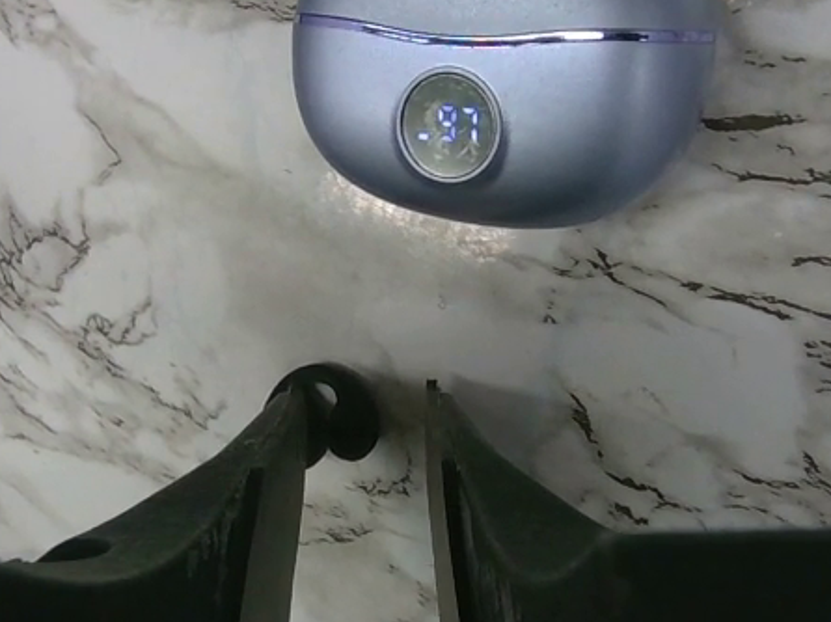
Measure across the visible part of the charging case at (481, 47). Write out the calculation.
Physical size: about 6.0 cm
Opposite edges: (299, 11), (704, 92)
Size in pixels = sqrt((704 - 299)^2 + (92 - 11)^2) = 413 px
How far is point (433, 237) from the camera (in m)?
0.141
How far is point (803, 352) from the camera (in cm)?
11.7
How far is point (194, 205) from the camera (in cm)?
16.7
